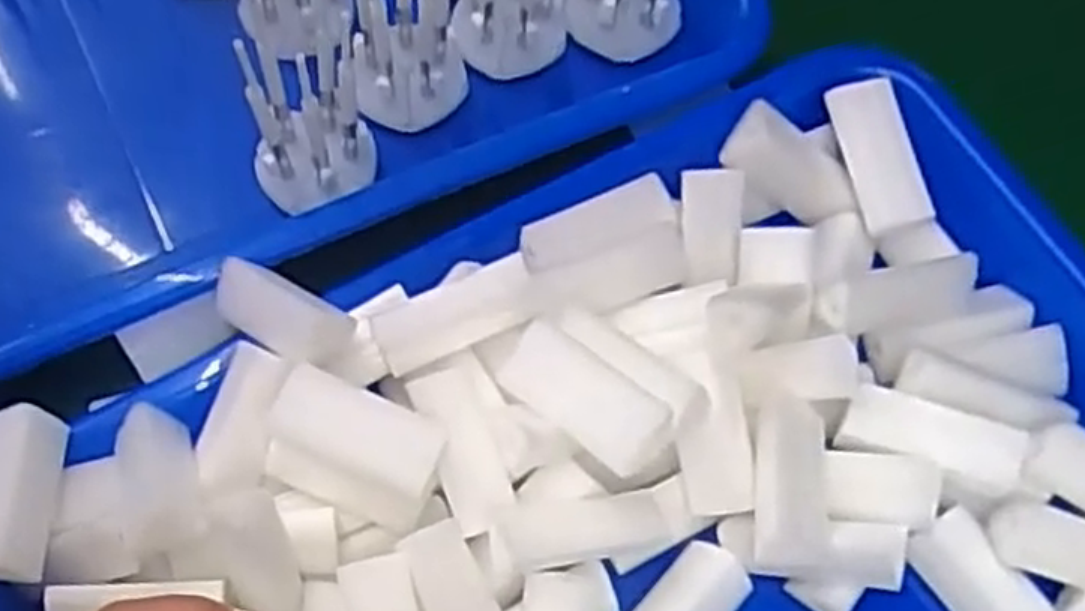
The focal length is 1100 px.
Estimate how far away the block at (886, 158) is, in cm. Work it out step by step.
Edge pixels: (853, 83), (904, 229)
Real span ≈ 4.8 cm
Span in pixels = √((904 - 853)² + (229 - 83)²) = 155 px
Distance = focal length · real span / span in pixels = 1100 · 4.8 / 155 = 34.1 cm
